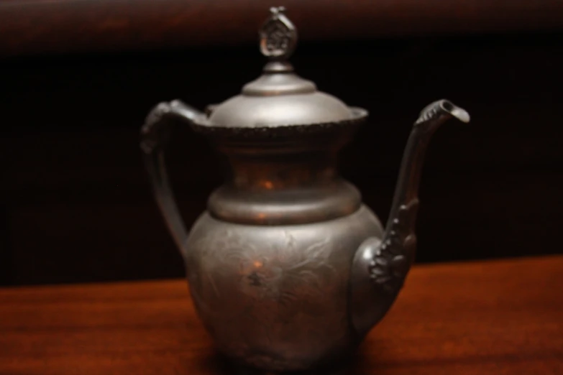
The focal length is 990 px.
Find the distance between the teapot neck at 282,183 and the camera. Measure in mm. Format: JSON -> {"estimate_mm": 619}
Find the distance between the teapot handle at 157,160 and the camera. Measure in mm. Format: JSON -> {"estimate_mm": 699}
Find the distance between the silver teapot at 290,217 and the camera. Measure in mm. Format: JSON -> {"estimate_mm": 612}
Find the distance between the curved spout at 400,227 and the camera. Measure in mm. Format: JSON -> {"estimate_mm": 600}
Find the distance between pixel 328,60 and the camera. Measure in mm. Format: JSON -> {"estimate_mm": 860}
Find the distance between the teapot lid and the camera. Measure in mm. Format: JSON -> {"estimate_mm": 627}
